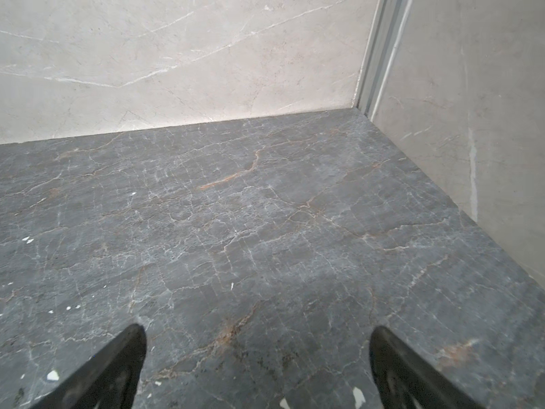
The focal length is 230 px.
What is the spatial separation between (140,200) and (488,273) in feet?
1.19

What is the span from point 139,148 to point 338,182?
0.977ft

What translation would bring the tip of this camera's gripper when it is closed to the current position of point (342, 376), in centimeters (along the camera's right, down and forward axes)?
(5.4, 5.9, 6.5)

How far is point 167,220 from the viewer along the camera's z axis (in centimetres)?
24.8

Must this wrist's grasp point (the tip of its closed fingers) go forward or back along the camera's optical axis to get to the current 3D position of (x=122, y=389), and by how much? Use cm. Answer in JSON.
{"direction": "back", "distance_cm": 1.7}

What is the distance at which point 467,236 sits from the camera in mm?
244

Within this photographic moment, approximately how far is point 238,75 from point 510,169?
15.39 inches

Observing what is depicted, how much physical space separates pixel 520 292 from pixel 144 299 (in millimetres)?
317

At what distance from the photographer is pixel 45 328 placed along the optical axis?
17.0 cm

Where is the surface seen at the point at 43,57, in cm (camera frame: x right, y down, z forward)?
(-34.3, -20.7, 32.1)

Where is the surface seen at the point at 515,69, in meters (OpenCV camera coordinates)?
(0.254, -0.133, 0.259)

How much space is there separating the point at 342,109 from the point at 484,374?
1.262 feet

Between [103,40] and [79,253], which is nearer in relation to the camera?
[79,253]

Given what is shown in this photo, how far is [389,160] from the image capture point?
0.33m

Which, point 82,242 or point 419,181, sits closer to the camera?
point 82,242

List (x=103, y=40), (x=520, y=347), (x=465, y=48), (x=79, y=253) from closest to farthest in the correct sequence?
(x=520, y=347), (x=79, y=253), (x=465, y=48), (x=103, y=40)

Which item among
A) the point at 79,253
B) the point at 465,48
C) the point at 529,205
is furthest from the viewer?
the point at 465,48

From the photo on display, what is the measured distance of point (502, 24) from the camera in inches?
10.39

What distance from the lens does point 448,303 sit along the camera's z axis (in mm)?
197

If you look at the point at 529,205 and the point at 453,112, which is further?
the point at 453,112

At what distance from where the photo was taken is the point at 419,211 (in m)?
0.27

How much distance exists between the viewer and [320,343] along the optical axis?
172mm

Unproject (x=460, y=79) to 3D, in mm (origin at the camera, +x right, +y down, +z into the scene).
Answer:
(241, -150, 313)

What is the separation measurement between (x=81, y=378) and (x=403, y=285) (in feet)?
0.73

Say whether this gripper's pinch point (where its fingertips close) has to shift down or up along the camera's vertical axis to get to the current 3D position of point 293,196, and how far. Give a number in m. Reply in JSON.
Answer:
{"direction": "up", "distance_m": 0.059}

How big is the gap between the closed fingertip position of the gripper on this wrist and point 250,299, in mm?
102

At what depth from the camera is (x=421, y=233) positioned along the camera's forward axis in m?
0.24
